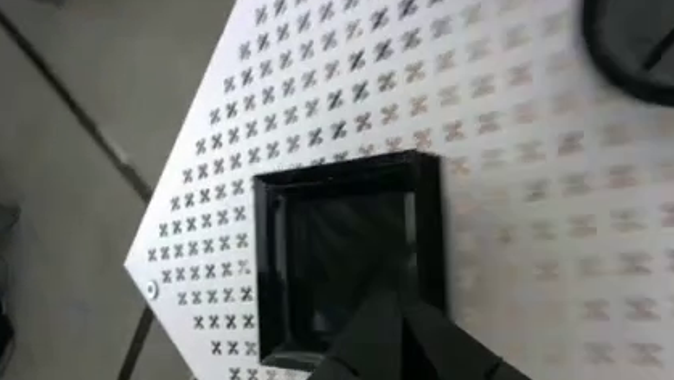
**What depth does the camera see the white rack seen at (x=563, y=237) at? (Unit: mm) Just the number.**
140

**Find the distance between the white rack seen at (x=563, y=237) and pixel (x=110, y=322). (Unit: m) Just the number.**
2.241

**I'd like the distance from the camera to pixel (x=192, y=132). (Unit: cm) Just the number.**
24.7

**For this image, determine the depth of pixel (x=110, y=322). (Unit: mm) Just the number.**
2090

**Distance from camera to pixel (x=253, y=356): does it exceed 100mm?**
yes

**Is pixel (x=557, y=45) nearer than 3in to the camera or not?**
no

